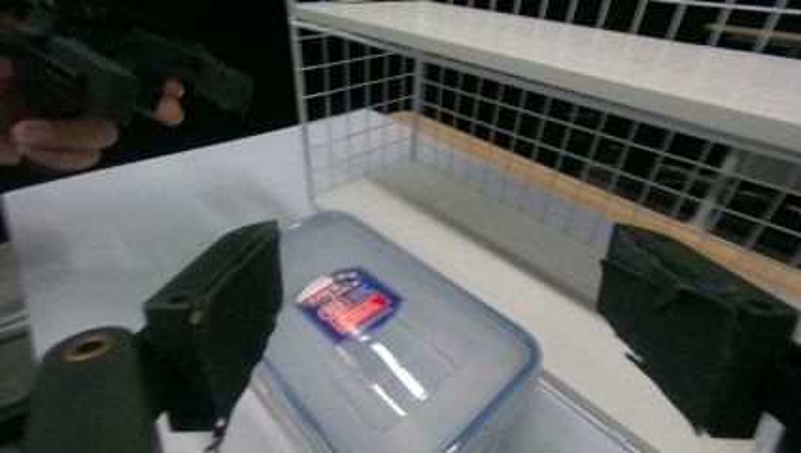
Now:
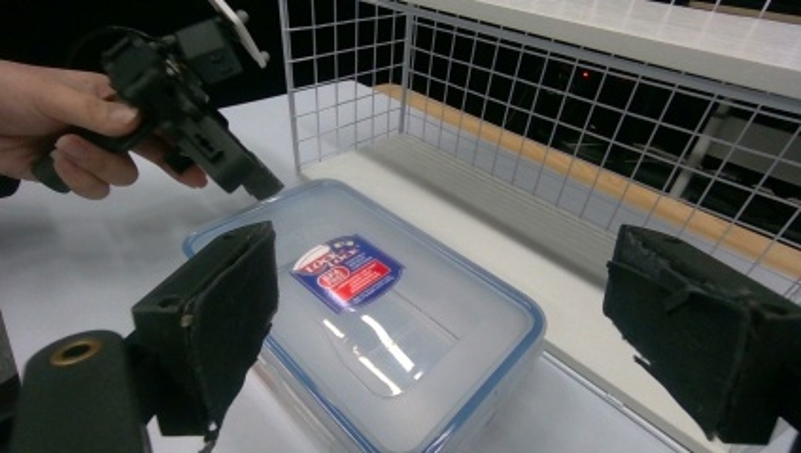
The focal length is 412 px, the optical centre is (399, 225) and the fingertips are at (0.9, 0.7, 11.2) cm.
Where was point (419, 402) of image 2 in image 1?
[413, 433]
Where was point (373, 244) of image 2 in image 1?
[375, 276]
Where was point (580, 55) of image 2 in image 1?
[580, 101]
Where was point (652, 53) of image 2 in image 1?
[646, 101]
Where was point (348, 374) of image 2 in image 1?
[344, 406]
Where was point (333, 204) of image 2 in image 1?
[339, 236]
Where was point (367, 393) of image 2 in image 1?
[362, 426]
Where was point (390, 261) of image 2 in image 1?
[390, 293]
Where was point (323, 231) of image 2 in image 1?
[328, 262]
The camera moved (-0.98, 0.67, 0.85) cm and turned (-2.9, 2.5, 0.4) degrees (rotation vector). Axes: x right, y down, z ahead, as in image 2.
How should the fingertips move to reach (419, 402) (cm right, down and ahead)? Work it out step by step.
Match in image 1: (413, 433)
Lens distortion: small
With the camera's turn undone = (413, 433) rotated by (2.9, -2.5, -0.4) degrees = (396, 407)
Disparity in x = 396 − 419 = -23 px
Pixels from centre = 396 − 399 = -3 px
Depth = (focal length × move right − pixels from centre × move ahead) / disparity = (412 × (-0.98) − (-3) × 0.85) / (-23) = (-403.76 − (-2.55)) / (-23) = -401.21 / (-23) = 17.4 cm
Right of the camera = (x − centre x) × depth / focal length = (419 − 399) × 17.4 / 412 = 0.8 cm
Down from the camera = (y − centre y) × depth / focal length = (402 − 225) × 17.4 / 412 = 7.5 cm
Offset = (right, down, depth) − fingertips = (0.8, 7.5, 17.4) − (0.9, 0.7, 11.2) = (-0.1, 6.8, 6.2) cm
Between the fingers? no
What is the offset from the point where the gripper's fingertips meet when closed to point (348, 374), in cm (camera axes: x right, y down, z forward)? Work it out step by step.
Match in image 1: (344, 406)
Lens distortion: small
With the camera's turn undone = (344, 406) rotated by (2.9, -2.5, -0.4) degrees = (328, 383)
Disparity in x = 328 − 348 = -20 px
Pixels from centre = 328 − 399 = -71 px
Depth = (focal length × move right − pixels from centre × move ahead) / disparity = (412 × (-0.98) − (-71) × 0.85) / (-20) = (-403.76 − (-60.35)) / (-20) = -343.41 / (-20) = 17.2 cm
Right of the camera = (x − centre x) × depth / focal length = (348 − 399) × 17.2 / 412 = -2.1 cm
Down from the camera = (y − centre y) × depth / focal length = (374 − 225) × 17.2 / 412 = 6.2 cm
Offset = (right, down, depth) − fingertips = (-2.1, 6.2, 17.2) − (0.9, 0.7, 11.2) = (-3.0, 5.5, 6.0) cm
Between the fingers? no
